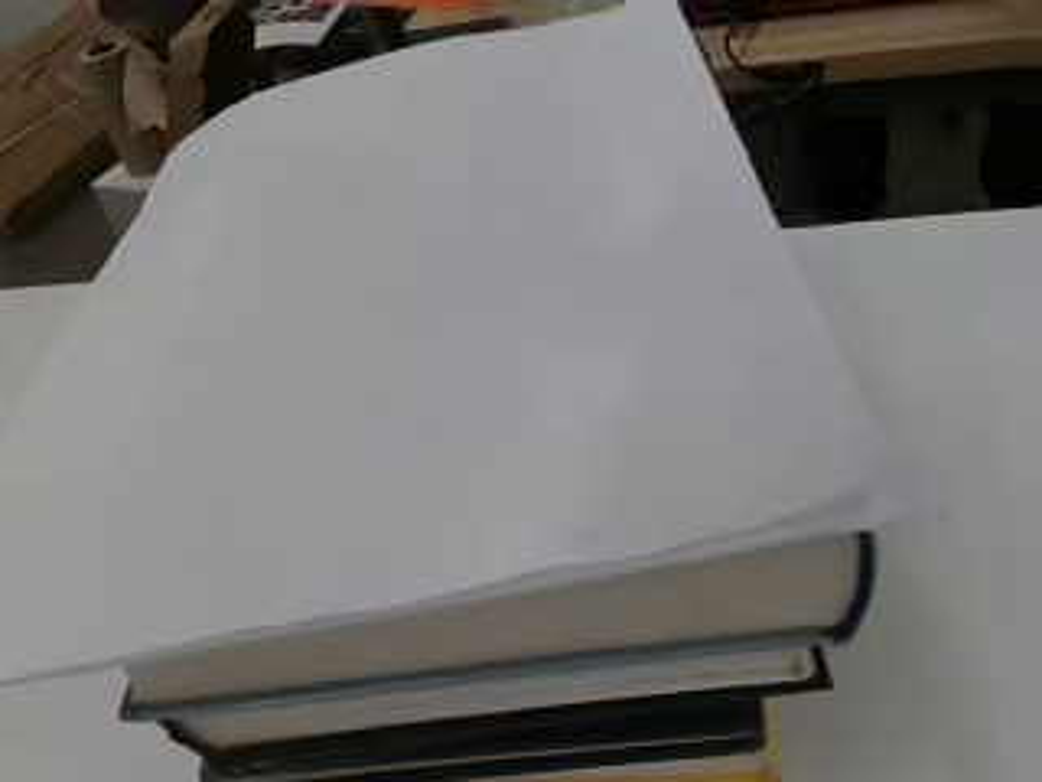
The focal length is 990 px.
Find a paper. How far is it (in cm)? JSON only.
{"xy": [473, 330], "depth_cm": 26.3}
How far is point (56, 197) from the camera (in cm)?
240.1
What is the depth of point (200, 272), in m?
0.317
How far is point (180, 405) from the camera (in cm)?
26.8
